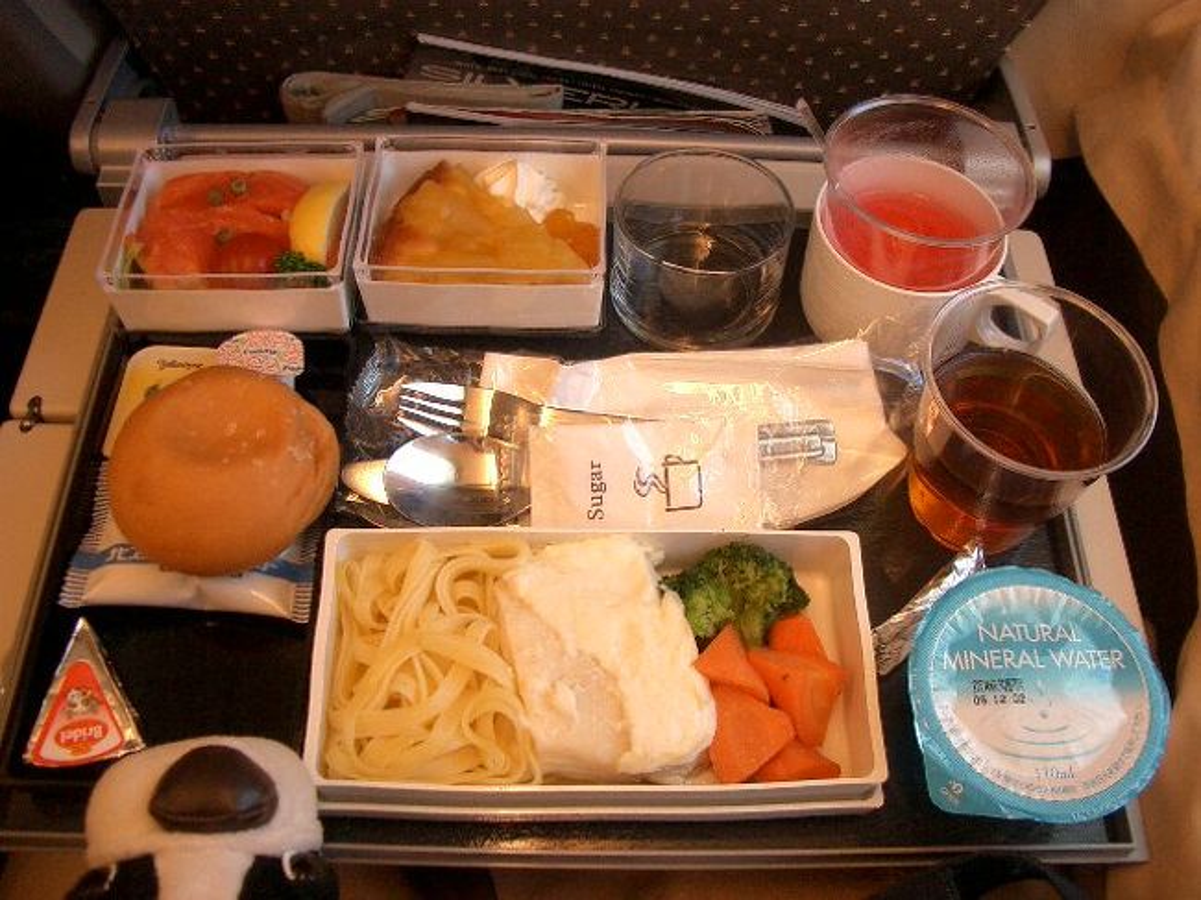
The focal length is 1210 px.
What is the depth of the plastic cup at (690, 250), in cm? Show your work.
Edges: (701, 150), (701, 349)
Real size ≈ 8.0 cm
Apparent size = 349 − 150 = 199 px
Depth = focal length × real size / apparent size = 1210 × 8.0 / 199 = 48.6 cm
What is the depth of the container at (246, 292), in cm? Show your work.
Edges: (107, 238), (353, 238)
Real size ≈ 10.2 cm
Apparent size = 353 − 107 = 246 px
Depth = focal length × real size / apparent size = 1210 × 10.2 / 246 = 50.2 cm
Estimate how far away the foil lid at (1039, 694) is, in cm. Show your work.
Edges: (907, 691), (1169, 693)
Real size ≈ 8.3 cm
Apparent size = √((1169 − 907)² + (693 − 691)²) = 262 px
Depth = focal length × real size / apparent size = 1210 × 8.3 / 262 = 38.3 cm
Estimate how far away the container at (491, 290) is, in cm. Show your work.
Edges: (359, 233), (607, 233)
Real size ≈ 10.3 cm
Apparent size = 607 − 359 = 248 px
Depth = focal length × real size / apparent size = 1210 × 10.3 / 248 = 50.3 cm
